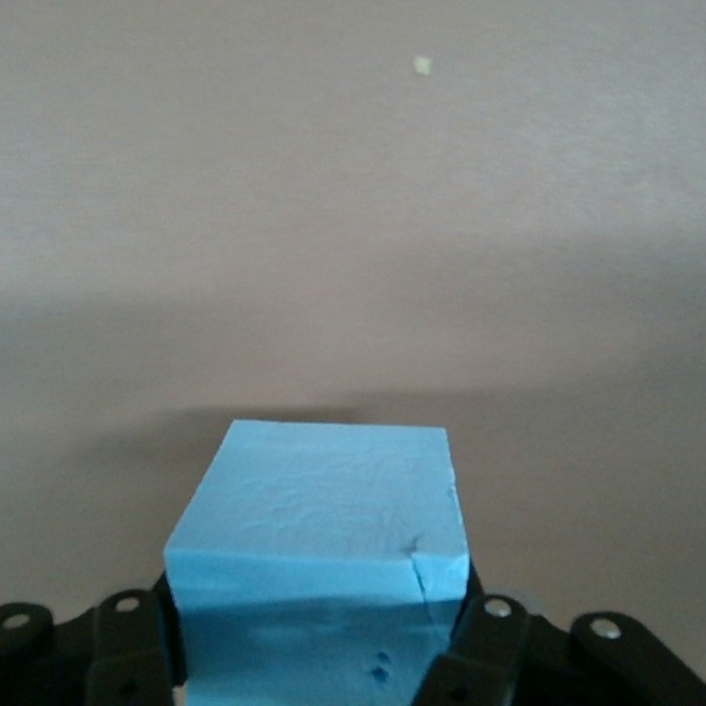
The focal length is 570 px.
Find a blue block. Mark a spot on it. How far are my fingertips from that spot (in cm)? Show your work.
Where the fingertips would meet: at (329, 574), depth ≈ 16.4 cm
Blue block: at (316, 552), depth ≈ 11.3 cm
Forward = object depth − fingertip depth = 11.3 − 16.4 = -5.1 cm
Right of the fingertips ≈ 0.1 cm
Down from the fingertips ≈ -2.4 cm
Straight-line distance = √(forward² + right² + down²) = √((-5.1)² + 0.1² + (-2.4)²) = 5.6 cm
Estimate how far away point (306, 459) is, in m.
0.144
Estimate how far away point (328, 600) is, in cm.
11.4
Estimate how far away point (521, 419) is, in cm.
21.4
